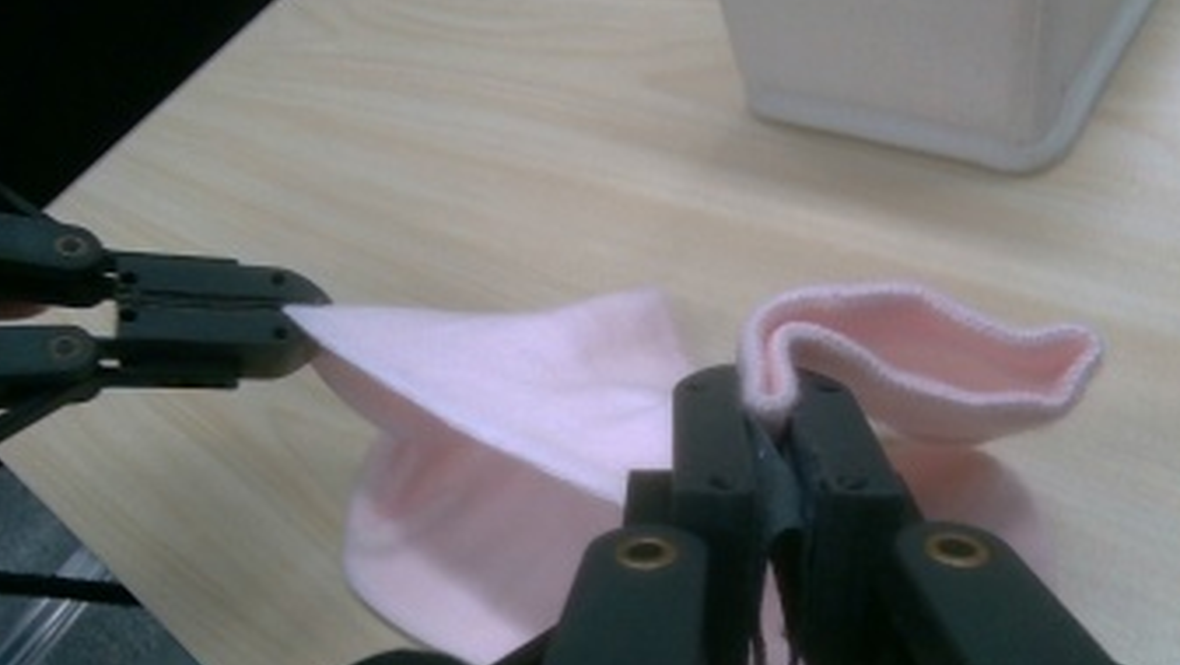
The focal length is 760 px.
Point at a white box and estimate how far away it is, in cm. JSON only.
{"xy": [943, 47], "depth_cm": 19.8}
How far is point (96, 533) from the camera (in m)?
0.253
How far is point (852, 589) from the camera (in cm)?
7.4
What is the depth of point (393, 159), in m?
0.319
